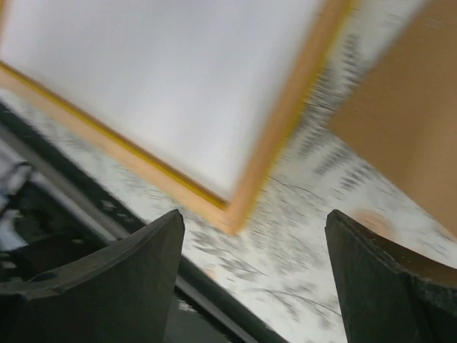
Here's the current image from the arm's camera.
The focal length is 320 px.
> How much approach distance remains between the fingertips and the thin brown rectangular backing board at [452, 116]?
3.1in
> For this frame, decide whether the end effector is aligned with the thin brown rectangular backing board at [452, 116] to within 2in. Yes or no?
No
